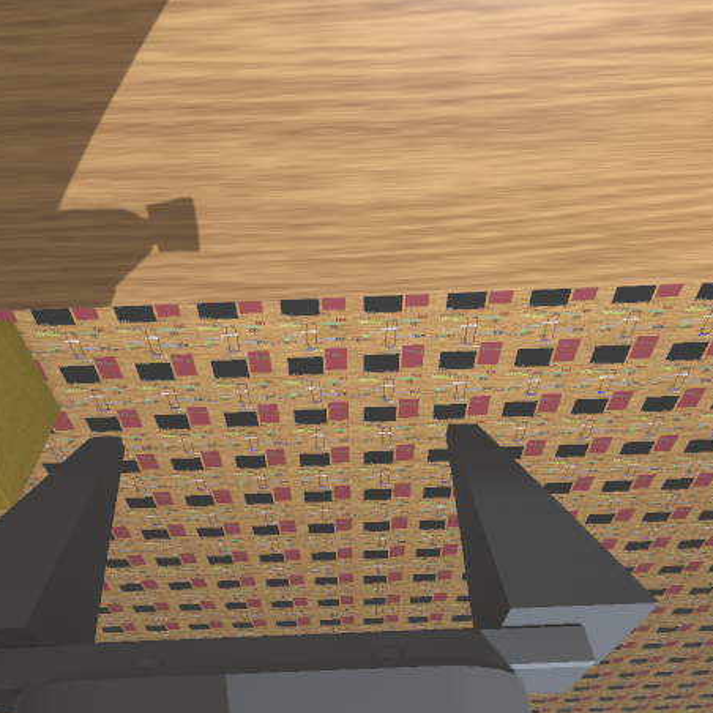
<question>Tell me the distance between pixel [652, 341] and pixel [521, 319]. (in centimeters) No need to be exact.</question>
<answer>~35 cm</answer>
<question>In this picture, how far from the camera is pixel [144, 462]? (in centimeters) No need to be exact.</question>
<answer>~167 cm</answer>
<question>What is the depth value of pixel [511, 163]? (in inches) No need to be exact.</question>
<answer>~15 in</answer>
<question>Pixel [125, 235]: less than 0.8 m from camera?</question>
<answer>Yes</answer>
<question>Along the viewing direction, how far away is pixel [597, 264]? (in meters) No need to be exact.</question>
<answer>~0.44 m</answer>
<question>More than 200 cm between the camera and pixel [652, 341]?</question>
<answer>No</answer>
